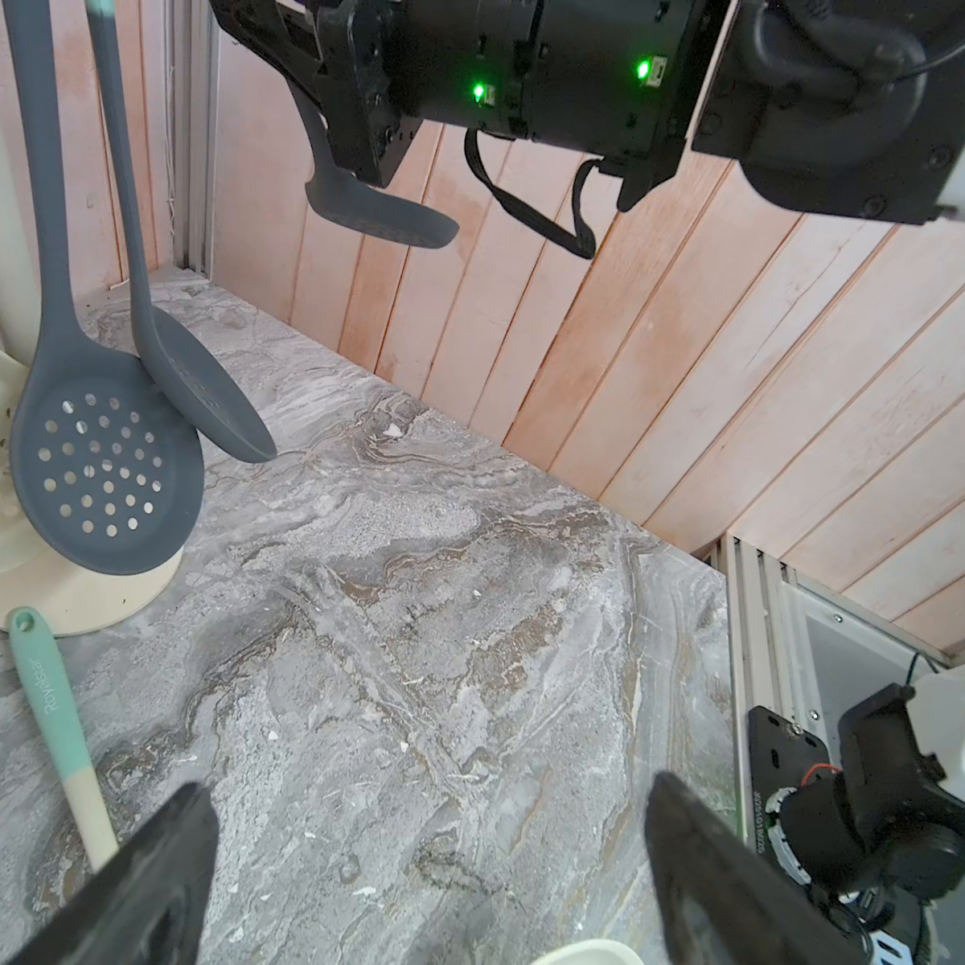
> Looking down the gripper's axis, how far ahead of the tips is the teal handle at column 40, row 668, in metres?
About 0.170 metres.
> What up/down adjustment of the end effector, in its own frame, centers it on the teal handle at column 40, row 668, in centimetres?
The gripper's vertical error to the teal handle at column 40, row 668, expressed in its own frame, is 13.4 centimetres down.
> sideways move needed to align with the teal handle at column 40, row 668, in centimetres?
22.2 centimetres left to line up with the teal handle at column 40, row 668.
